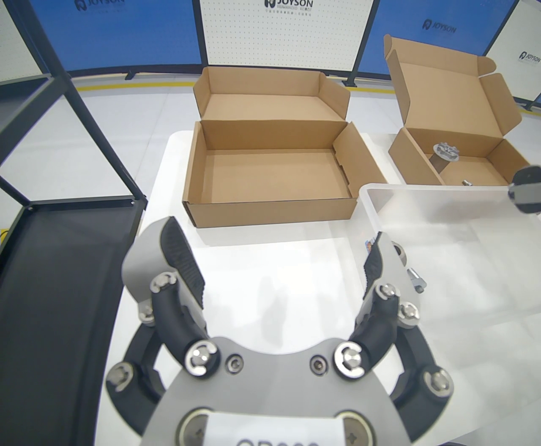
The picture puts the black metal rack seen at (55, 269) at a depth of 16 inches.
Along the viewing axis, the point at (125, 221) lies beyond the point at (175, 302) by 15 inches.
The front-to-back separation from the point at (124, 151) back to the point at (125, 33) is 8 inches.
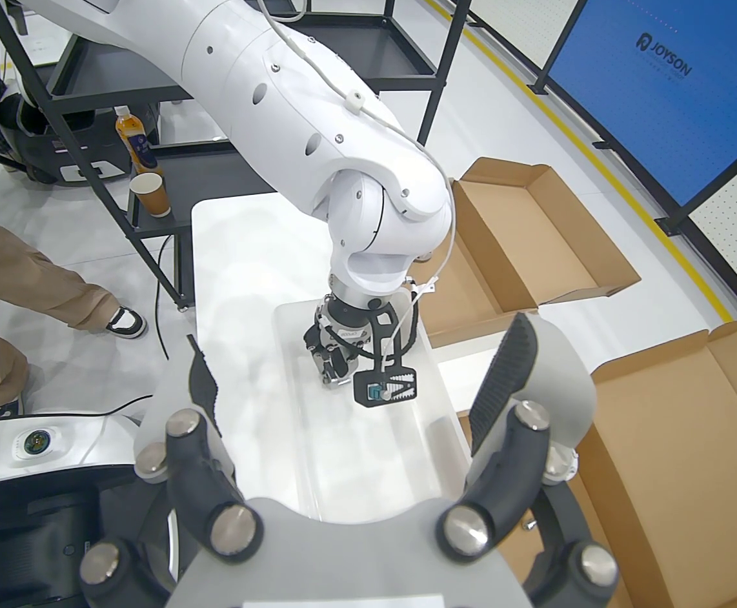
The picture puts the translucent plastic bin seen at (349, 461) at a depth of 16 inches.
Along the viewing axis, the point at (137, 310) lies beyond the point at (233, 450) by 25 inches.
